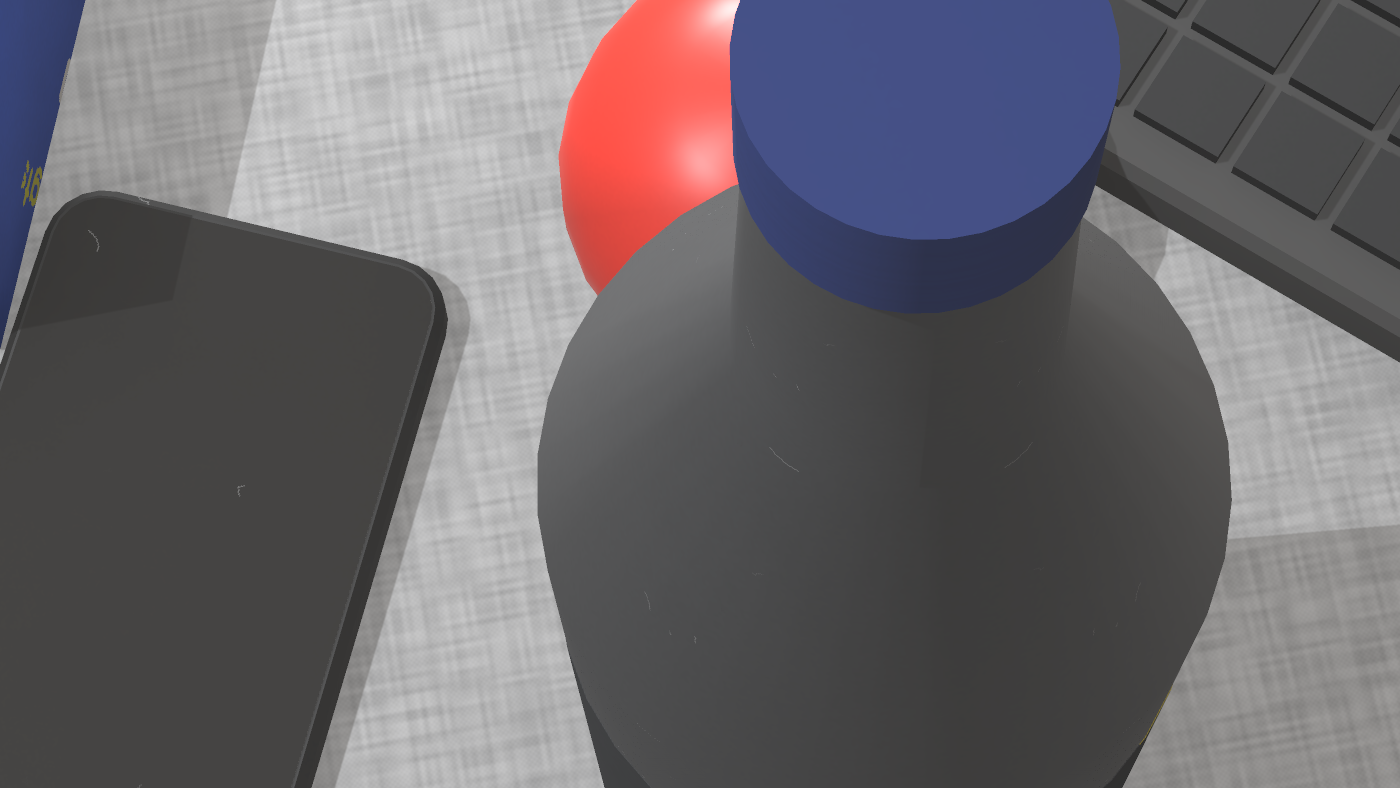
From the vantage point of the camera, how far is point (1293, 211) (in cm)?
55.8

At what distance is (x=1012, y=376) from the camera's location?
0.294m

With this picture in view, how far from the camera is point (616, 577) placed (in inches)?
13.78

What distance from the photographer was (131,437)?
0.557 m

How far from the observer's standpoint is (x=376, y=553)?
55.3 centimetres

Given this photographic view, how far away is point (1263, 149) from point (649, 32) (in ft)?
0.358

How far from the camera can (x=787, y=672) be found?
0.339 metres

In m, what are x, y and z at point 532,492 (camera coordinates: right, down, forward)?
(-0.028, 0.016, 0.561)

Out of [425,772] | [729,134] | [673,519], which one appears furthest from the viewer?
[425,772]

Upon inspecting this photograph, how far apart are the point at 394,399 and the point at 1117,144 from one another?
0.421 ft

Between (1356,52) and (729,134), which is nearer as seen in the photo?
(729,134)

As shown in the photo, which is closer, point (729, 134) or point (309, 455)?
point (729, 134)

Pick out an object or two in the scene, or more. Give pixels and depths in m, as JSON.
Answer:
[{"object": "bottle", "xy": [887, 429], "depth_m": 0.298}]

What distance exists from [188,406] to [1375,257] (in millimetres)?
199

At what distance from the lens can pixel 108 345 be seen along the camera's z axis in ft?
1.845

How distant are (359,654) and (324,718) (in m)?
0.015

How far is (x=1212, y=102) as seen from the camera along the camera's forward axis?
22.10 inches

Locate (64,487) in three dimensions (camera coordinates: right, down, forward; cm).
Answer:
(-10.5, 1.5, 55.5)
